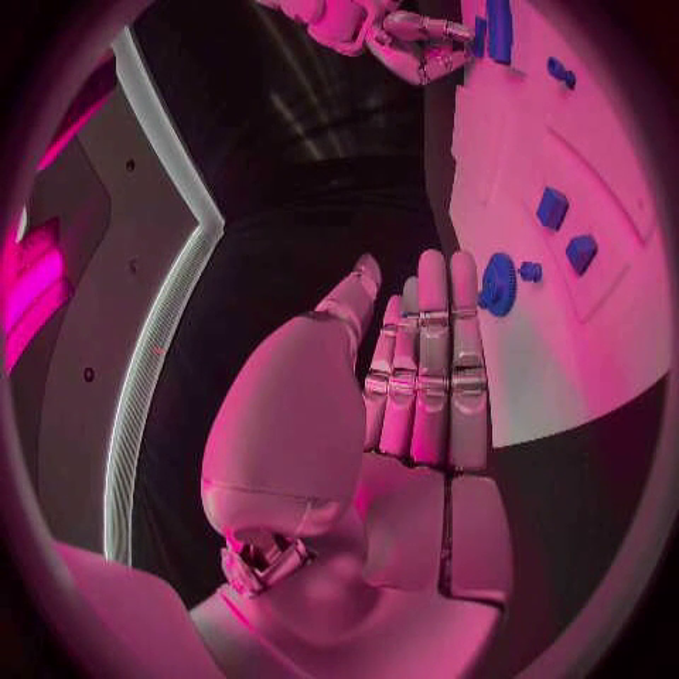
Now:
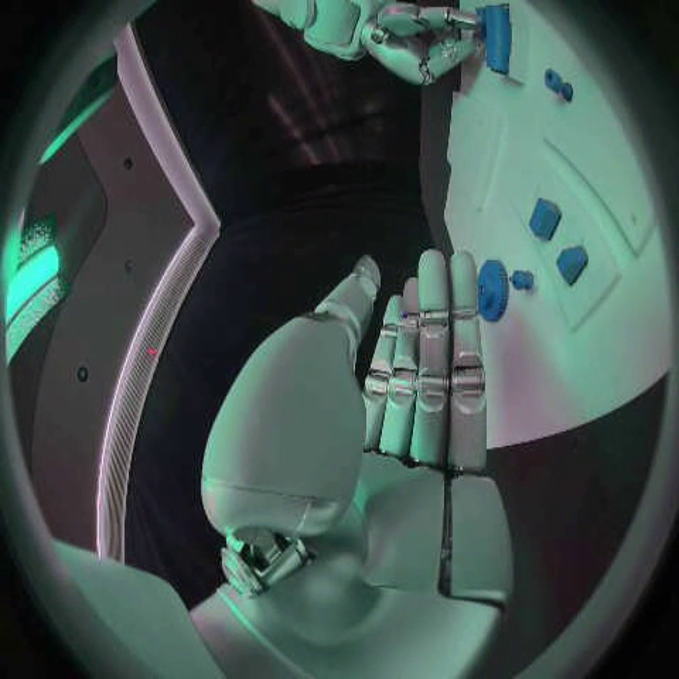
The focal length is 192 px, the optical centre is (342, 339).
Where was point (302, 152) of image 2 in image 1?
[304, 148]
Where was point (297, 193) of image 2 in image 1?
[301, 189]
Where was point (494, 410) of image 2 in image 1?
[500, 408]
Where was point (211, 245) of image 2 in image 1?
[215, 244]
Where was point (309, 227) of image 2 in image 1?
[312, 223]
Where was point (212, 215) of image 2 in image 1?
[216, 214]
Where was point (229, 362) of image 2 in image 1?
[234, 360]
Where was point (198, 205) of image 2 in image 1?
[202, 204]
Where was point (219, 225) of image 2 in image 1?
[224, 224]
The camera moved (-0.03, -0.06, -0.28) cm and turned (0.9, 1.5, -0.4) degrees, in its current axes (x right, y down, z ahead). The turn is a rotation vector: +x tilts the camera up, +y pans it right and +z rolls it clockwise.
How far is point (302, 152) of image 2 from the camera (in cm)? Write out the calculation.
Same point in image 1: (304, 148)
Lens distortion: too large to triangulate
Depth by eye: about 85.2 cm
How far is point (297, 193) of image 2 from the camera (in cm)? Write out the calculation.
Same point in image 1: (301, 189)
Lens distortion: too large to triangulate
Depth by eye: about 106.2 cm
